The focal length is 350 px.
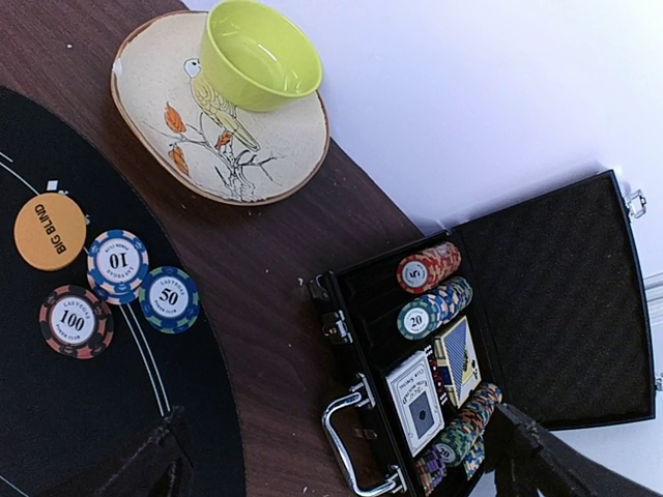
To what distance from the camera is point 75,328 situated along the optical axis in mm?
154

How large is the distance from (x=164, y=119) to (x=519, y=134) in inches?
12.47

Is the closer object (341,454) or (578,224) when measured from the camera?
(341,454)

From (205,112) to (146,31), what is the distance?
88 millimetres

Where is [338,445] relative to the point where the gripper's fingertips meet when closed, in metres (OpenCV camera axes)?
(0.000, 0.106, 0.159)

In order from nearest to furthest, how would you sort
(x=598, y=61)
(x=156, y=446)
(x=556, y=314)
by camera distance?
(x=156, y=446) < (x=598, y=61) < (x=556, y=314)

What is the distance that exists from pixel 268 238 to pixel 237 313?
6.7 centimetres

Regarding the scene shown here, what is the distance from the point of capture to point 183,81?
0.250 meters

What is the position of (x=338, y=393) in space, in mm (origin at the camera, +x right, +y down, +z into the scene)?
(1, 126, 280)

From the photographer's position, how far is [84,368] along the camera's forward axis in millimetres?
160

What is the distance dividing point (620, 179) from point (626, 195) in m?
0.024

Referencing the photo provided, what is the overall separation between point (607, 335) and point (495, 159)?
23.8 centimetres

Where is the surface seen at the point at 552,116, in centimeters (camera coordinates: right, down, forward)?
(20.2, -12.1, 27.2)

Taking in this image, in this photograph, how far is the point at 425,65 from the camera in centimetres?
28.5

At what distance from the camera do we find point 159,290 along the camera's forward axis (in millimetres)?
201

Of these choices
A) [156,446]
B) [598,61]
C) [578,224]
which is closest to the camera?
[156,446]

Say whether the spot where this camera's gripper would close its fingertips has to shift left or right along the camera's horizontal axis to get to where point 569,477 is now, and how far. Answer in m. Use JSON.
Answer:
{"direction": "right", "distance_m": 0.047}

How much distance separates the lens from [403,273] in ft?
1.174

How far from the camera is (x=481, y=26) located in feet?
0.779

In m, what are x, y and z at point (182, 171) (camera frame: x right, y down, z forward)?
(-0.105, -0.051, 0.221)

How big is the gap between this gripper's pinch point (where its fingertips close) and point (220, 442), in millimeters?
155

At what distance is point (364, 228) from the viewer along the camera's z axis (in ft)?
1.183

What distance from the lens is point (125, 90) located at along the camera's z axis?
0.667 feet

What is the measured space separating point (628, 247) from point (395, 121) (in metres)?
0.282

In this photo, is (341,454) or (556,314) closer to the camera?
(341,454)

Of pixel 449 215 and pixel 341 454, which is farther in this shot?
pixel 449 215

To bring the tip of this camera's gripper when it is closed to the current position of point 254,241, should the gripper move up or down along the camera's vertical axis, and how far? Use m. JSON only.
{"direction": "up", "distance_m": 0.057}
